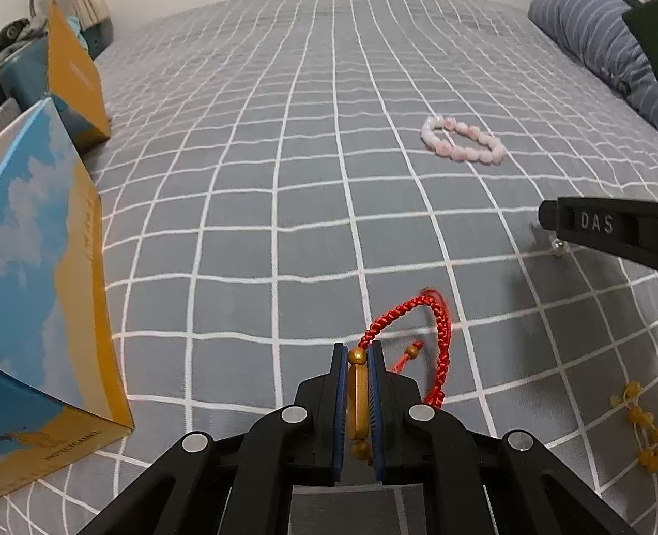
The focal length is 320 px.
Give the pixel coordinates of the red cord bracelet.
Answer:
(409, 321)

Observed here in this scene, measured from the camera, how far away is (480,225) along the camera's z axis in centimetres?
18.5

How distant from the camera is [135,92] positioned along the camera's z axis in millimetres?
450

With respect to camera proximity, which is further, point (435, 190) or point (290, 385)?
point (435, 190)

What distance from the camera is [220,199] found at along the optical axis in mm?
214

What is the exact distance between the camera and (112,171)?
262 millimetres

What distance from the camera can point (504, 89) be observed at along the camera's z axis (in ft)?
1.136

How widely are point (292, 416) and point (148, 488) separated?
0.039 meters

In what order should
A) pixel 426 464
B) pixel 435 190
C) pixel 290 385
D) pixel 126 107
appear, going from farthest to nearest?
pixel 126 107, pixel 435 190, pixel 290 385, pixel 426 464

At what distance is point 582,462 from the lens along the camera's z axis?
9.7 centimetres

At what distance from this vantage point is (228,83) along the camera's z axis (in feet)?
1.243

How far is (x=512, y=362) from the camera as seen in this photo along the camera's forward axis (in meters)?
0.136

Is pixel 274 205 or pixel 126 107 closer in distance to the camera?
pixel 274 205

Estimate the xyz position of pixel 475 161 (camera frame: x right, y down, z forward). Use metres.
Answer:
(0.115, -0.086, 0.225)

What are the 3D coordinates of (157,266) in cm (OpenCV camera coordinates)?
(-11.0, -0.1, 18.3)

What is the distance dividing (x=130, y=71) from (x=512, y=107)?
818 millimetres

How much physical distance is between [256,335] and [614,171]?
375 mm

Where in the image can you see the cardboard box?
[21,275]

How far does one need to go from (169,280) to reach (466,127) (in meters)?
0.269
